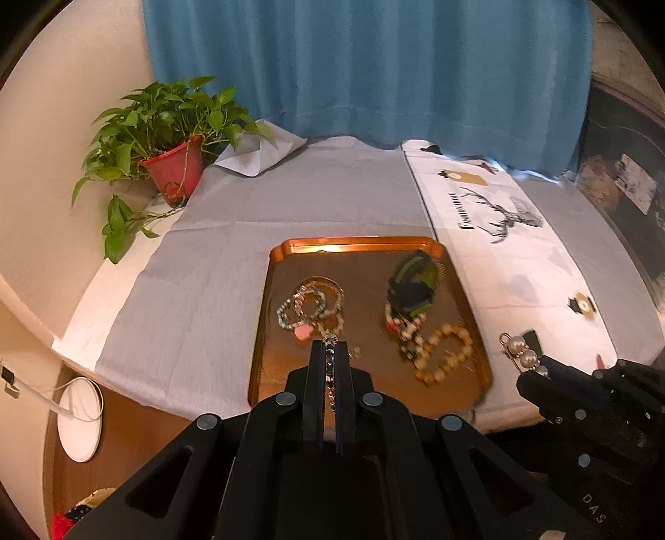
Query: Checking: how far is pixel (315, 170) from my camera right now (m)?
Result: Around 0.551 metres.
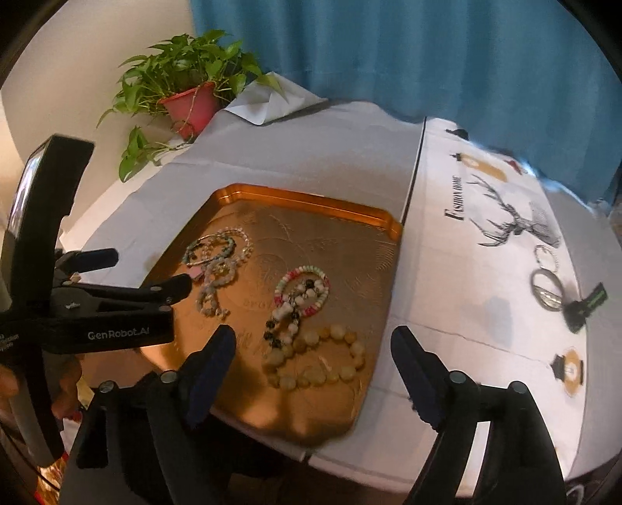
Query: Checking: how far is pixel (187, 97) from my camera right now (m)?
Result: Around 0.387 metres.
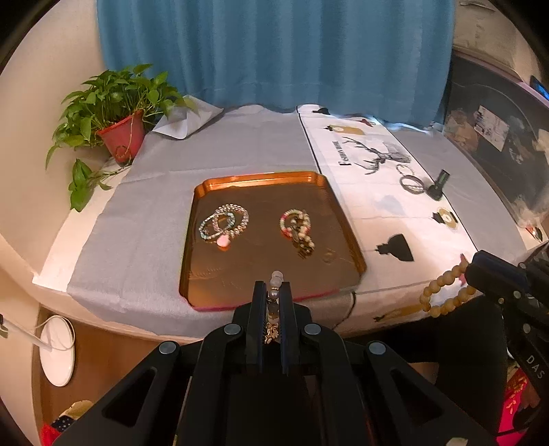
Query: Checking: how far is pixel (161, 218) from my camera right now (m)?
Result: Around 0.354 metres.
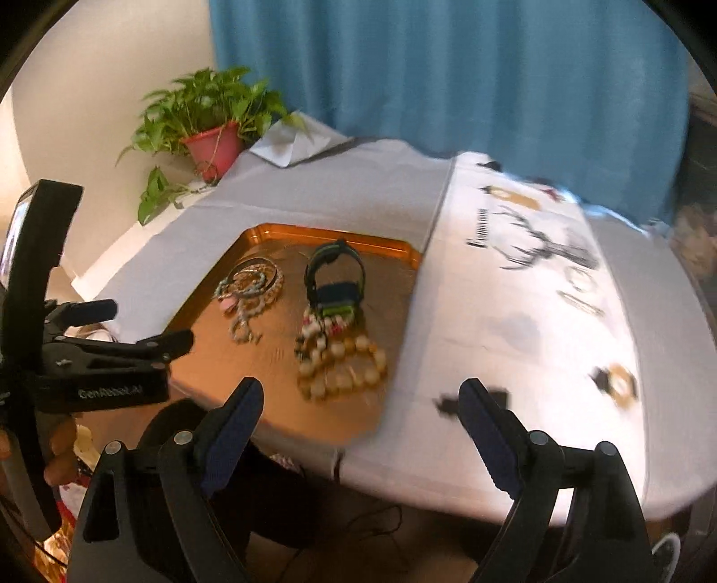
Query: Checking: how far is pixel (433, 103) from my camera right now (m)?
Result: Around 0.485 metres.
